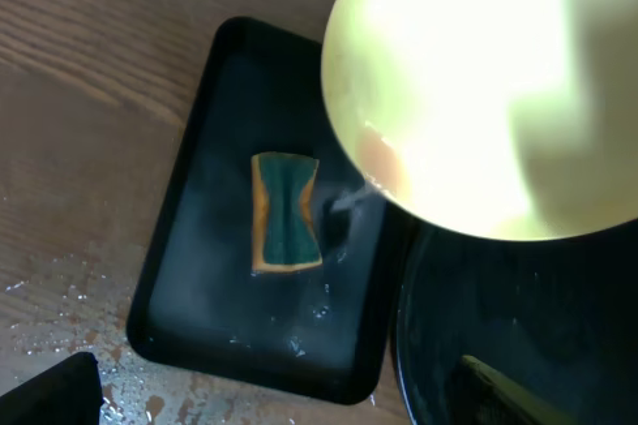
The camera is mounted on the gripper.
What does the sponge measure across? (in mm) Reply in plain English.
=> Around 44 millimeters, I'd say.
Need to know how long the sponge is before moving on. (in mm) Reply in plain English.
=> I make the sponge about 92 millimeters.
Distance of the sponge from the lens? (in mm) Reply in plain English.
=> I'd estimate 321 millimeters.
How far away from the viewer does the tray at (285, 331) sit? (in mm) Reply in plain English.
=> The tray at (285, 331) sits about 343 millimeters away.
